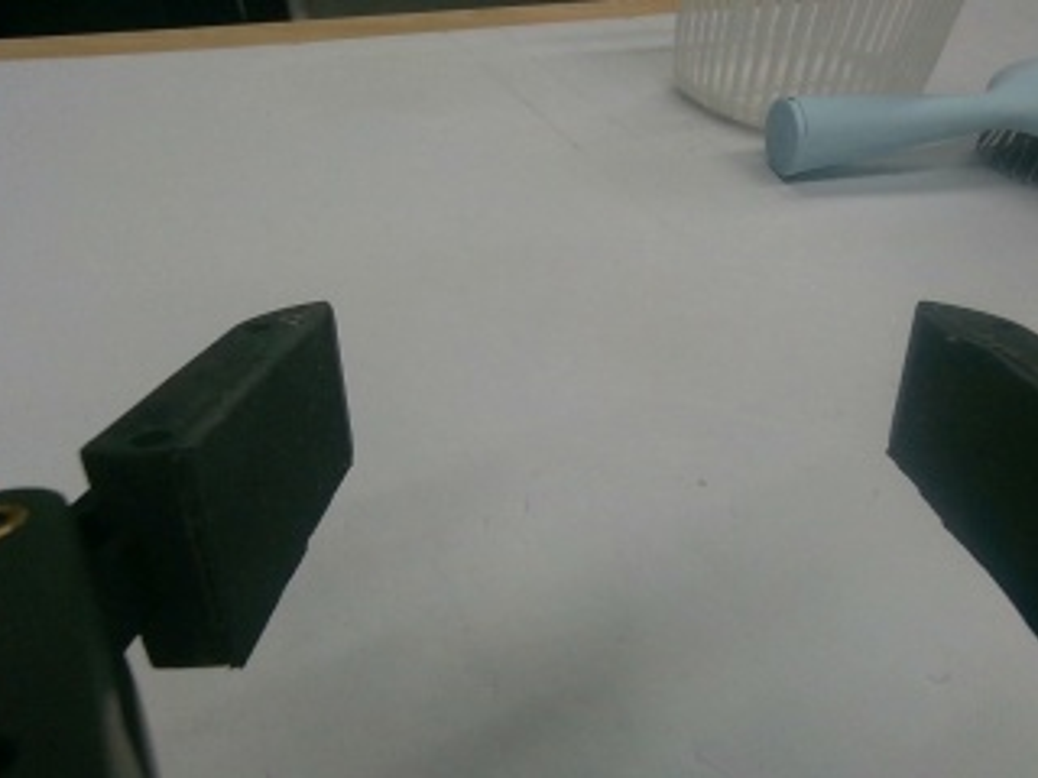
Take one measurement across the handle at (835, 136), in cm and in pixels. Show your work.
Real span ≈ 8.5 cm
Edge pixels: (766, 138), (961, 134)
Span in pixels = √((961 - 766)² + (138 - 134)²) = 195 px
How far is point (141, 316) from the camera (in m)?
0.190
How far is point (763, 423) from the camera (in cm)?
18.5
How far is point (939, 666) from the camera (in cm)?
13.9
